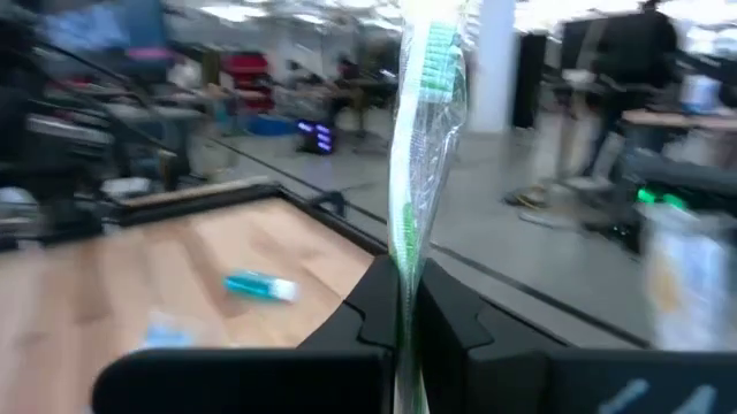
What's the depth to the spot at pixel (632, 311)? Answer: ~73.8 inches
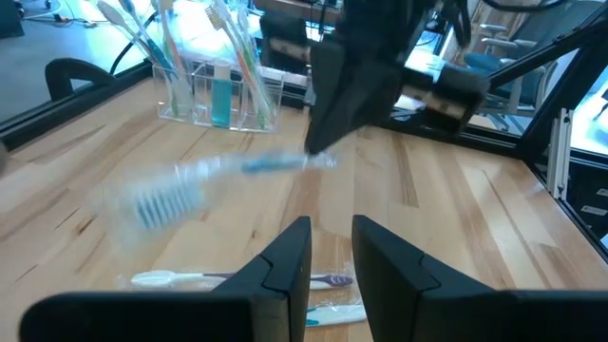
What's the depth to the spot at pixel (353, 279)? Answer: ~11.5 inches
